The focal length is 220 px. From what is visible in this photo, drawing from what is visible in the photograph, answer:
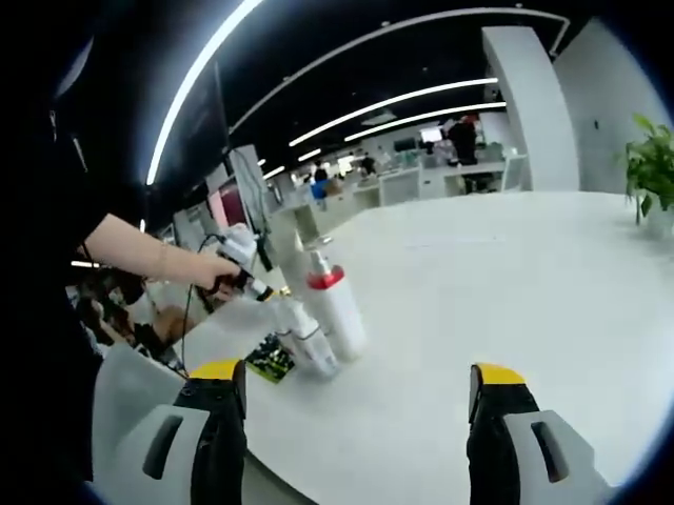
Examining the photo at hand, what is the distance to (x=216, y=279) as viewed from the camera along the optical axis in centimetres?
37.1

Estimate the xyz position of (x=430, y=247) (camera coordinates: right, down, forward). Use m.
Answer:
(0.204, -0.033, 0.537)

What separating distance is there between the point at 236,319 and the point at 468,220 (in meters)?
0.73

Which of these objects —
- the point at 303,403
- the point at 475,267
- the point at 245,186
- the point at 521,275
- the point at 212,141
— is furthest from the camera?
the point at 245,186

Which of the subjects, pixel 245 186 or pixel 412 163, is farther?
pixel 412 163

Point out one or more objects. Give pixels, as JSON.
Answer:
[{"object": "potted plant", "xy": [653, 167]}]

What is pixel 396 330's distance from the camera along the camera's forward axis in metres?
0.31

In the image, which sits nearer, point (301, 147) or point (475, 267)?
point (475, 267)

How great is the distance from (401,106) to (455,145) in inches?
77.77

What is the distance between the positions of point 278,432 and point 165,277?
299 mm

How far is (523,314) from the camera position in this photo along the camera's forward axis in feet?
0.77

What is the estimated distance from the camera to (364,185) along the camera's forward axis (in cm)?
278.3

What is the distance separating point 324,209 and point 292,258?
2.87 meters

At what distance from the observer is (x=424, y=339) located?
0.905ft

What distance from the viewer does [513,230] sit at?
1.530 feet

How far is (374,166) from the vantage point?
15.594 ft

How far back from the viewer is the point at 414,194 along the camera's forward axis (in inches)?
77.57

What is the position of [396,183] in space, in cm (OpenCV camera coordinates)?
(41.1, -67.7, 183.9)
